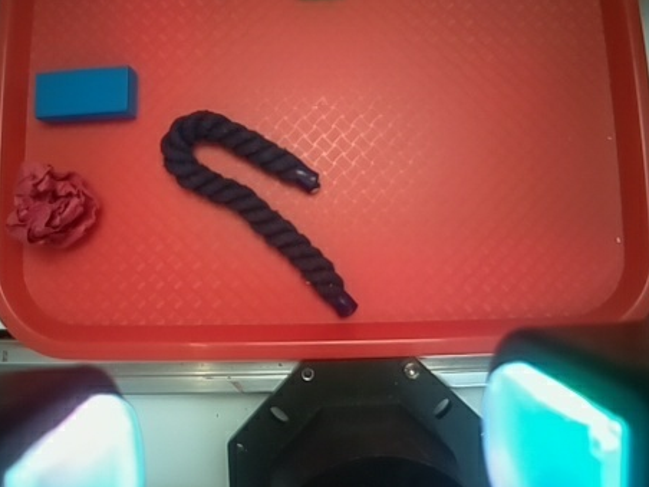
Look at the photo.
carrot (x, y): Not in view
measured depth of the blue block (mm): 274
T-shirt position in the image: Not in the image
